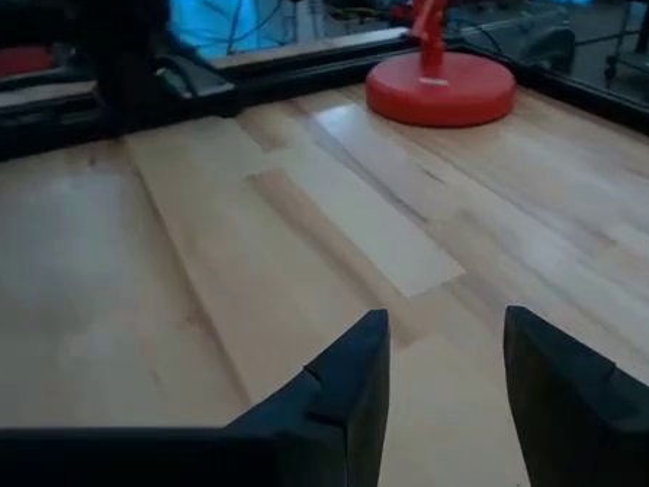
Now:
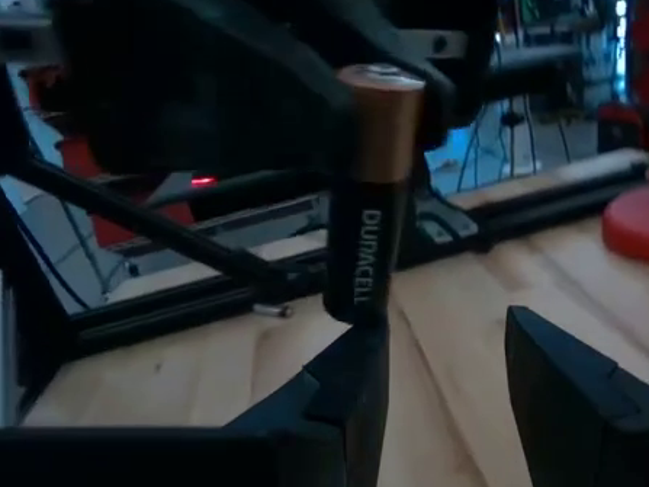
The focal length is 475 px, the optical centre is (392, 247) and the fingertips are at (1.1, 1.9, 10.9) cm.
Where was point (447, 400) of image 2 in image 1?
[182, 256]
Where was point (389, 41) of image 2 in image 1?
out of view
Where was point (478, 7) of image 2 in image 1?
out of view
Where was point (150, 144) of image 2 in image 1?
out of view
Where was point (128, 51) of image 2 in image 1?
out of view
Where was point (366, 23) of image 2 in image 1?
out of view
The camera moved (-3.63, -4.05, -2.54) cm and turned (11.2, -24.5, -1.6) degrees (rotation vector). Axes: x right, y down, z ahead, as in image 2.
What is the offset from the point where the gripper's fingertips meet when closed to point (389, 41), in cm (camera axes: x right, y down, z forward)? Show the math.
Same point in image 1: out of view, so can't triangulate
Depth by eye: about 9.1 cm
Right of the camera = (x - centre x) * depth / focal length = (389 - 392) * 9.1 / 475 = -0.1 cm
Down from the camera = (y - centre y) * depth / focal length = (41 - 247) * 9.1 / 475 = -3.9 cm
From the fingertips = (right, down, depth) - fingertips = (-0.1, -3.9, 9.1) - (1.1, 1.9, 10.9) = (-1.2, -5.8, -1.8) cm
Between the fingers? no
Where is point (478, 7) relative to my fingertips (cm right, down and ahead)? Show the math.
Same point in image 1: out of view, so can't triangulate
Depth by eye: about 16.8 cm
Right of the camera = (x - centre x) * depth / focal length = (478 - 392) * 16.8 / 475 = 3.0 cm
Down from the camera = (y - centre y) * depth / focal length = (7 - 247) * 16.8 / 475 = -8.5 cm
From the fingertips = (right, down, depth) - fingertips = (3.0, -8.5, 16.8) - (1.1, 1.9, 10.9) = (1.9, -10.4, 5.9) cm
Between the fingers? no
